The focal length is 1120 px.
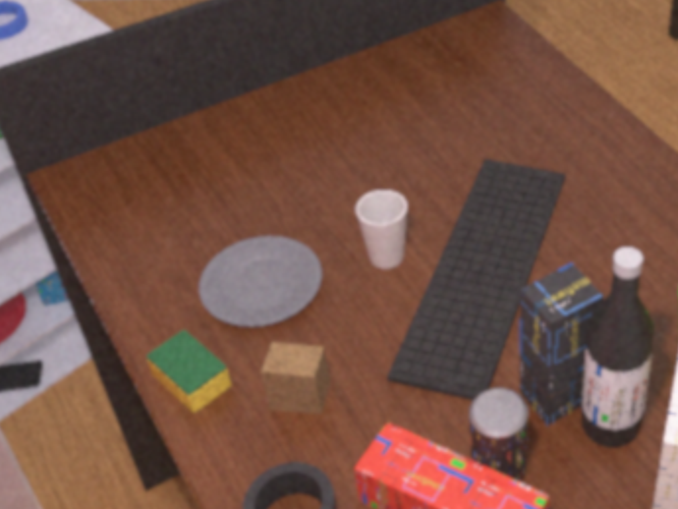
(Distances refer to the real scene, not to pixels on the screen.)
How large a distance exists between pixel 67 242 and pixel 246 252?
10.38 inches

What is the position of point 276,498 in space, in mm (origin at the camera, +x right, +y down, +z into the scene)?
(-69, 283, 1374)

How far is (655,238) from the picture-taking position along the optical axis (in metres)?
1.594

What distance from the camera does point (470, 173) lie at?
172.9 cm

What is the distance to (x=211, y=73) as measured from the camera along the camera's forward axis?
73.30 inches

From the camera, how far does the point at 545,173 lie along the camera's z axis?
5.536ft

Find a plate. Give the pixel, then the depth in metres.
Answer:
[260, 280], 1.619 metres

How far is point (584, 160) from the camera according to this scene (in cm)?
172.4

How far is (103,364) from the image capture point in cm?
216.9

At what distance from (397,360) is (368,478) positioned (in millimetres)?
209

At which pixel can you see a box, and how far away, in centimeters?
(295, 378), 141.0 centimeters

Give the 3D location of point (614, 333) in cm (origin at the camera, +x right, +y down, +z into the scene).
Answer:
(30.3, 8.9, 122.6)

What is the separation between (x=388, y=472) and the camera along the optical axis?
130.4 cm

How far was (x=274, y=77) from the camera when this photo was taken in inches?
75.75
